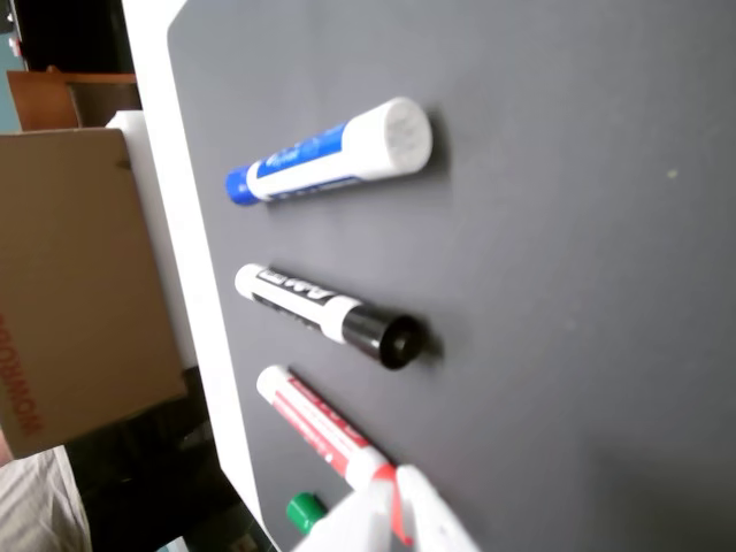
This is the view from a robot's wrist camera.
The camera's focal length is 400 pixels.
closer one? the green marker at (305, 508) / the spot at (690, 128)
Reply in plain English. In the depth comparison of the green marker at (305, 508) and the spot at (690, 128), the closer one is the spot at (690, 128).
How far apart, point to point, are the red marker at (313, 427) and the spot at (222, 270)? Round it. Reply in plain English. The 3D distance between the red marker at (313, 427) and the spot at (222, 270) comes to 5 inches.
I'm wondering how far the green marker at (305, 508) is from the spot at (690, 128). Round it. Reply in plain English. As the crow flies, the spot at (690, 128) to the green marker at (305, 508) is 9 inches.
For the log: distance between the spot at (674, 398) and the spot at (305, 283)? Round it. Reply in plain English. The spot at (674, 398) and the spot at (305, 283) sit about 5 inches from each other.
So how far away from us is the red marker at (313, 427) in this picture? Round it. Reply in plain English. The camera sees the red marker at (313, 427) at a depth of 7 inches.
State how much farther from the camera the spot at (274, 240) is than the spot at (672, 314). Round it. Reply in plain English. Behind the spot at (672, 314), at a greater camera distance, sits the spot at (274, 240), by 5 inches.
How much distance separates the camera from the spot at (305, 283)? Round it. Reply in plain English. The spot at (305, 283) is at a depth of 6 inches.
